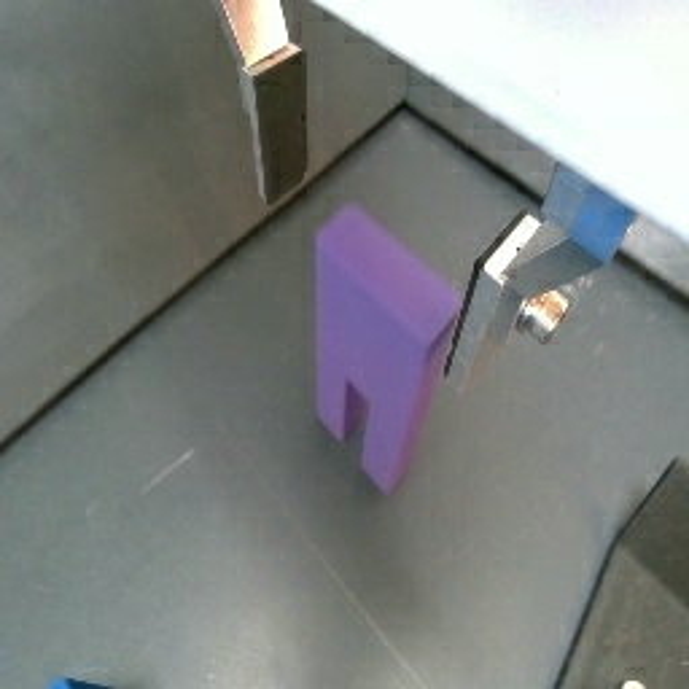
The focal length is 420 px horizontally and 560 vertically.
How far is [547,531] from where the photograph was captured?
0.691 feet

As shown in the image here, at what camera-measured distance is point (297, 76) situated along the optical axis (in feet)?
0.450

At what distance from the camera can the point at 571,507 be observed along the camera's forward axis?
0.709 feet

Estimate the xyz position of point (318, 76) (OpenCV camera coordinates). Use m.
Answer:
(-0.013, -0.150, 0.310)

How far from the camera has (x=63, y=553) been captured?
199 mm

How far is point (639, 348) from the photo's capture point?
0.262m

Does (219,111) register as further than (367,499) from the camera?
Yes

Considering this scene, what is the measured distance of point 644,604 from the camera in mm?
191

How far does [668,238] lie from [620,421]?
0.350ft

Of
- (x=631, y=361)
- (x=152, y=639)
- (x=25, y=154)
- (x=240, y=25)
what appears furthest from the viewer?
(x=631, y=361)

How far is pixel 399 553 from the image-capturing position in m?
0.204

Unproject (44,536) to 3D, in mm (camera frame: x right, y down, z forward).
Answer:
(-141, 69, 202)

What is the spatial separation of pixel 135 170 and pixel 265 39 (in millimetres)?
151

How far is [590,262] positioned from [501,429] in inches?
6.13

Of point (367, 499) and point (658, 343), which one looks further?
point (658, 343)

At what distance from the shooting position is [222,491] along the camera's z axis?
215 mm

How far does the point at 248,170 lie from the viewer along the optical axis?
0.928 ft

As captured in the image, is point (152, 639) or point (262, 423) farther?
point (262, 423)

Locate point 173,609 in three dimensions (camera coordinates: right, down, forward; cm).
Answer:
(-7.4, 8.9, 19.0)

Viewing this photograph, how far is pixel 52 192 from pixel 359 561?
0.701 feet

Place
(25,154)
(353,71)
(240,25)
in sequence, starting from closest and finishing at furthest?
(240,25) < (25,154) < (353,71)

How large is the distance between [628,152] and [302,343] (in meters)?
0.206

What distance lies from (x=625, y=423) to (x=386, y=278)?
18.2 centimetres
